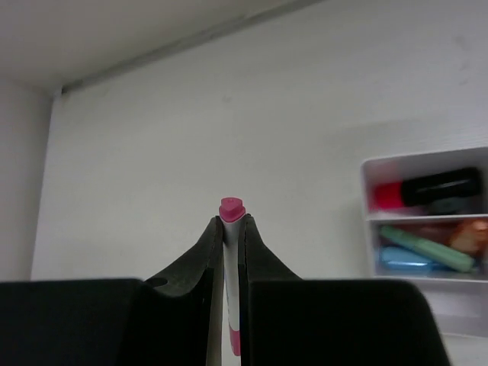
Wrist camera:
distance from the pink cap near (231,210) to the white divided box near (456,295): 295 mm
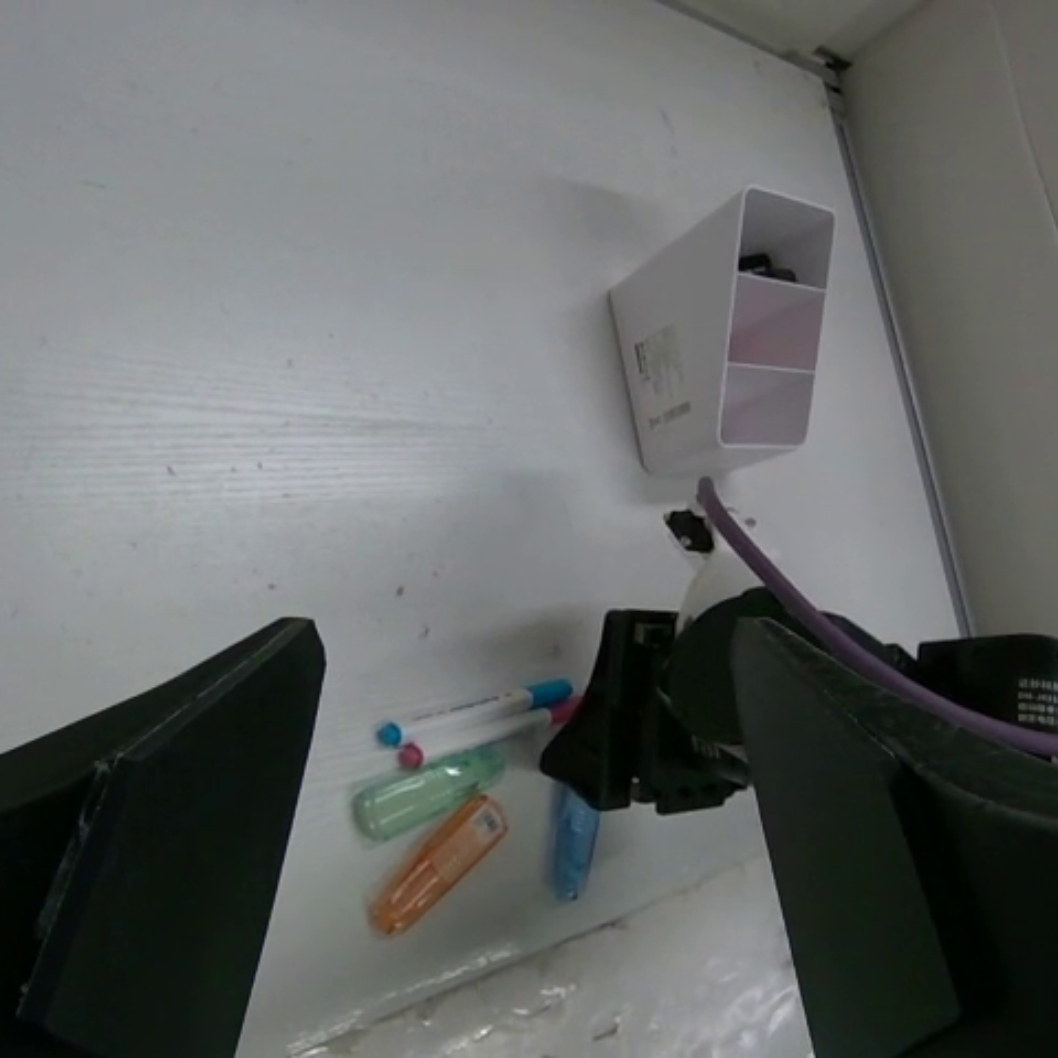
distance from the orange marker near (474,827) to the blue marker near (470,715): 58 mm
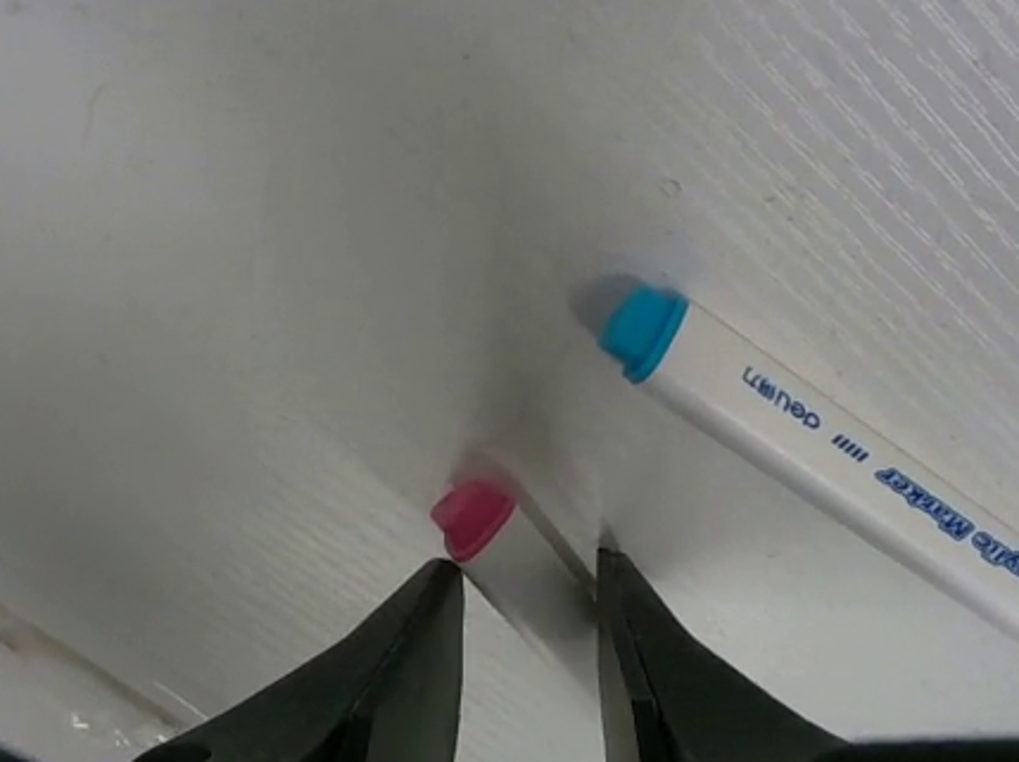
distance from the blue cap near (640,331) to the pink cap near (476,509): 42 mm
